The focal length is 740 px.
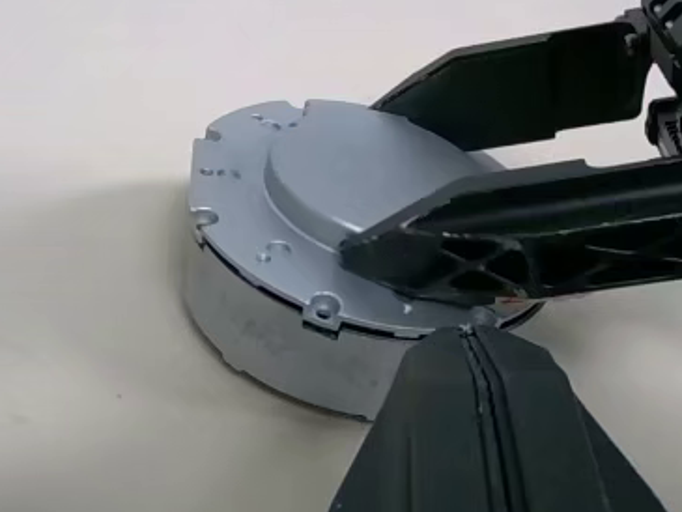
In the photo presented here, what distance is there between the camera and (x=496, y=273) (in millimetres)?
139

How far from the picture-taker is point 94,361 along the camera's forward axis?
0.164m

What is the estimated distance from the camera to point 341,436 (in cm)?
16.2

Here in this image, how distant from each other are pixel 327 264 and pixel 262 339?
0.070 feet

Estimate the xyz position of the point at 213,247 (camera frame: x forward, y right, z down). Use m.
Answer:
(0.159, -0.026, -0.002)

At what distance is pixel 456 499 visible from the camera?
60 mm

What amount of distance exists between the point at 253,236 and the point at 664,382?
0.401 feet

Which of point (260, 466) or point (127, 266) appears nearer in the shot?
point (260, 466)

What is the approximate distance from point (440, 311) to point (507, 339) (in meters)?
0.068

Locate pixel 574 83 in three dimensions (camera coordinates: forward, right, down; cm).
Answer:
(18.7, 6.0, -4.4)

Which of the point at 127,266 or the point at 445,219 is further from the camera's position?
the point at 127,266

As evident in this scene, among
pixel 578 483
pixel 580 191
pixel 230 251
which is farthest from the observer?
pixel 230 251

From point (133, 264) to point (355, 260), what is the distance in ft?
0.216

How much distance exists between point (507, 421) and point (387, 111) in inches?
5.59

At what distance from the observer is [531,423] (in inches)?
2.64

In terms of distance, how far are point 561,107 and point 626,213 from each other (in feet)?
0.237

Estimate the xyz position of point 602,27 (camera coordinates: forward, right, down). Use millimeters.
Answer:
(180, 65, -57)

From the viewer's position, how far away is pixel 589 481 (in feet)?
0.200

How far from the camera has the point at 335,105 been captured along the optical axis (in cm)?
19.8

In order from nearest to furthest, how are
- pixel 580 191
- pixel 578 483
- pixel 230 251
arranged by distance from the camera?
pixel 578 483 → pixel 580 191 → pixel 230 251

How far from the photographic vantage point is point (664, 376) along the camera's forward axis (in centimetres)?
20.2

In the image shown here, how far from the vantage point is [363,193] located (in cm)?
16.9
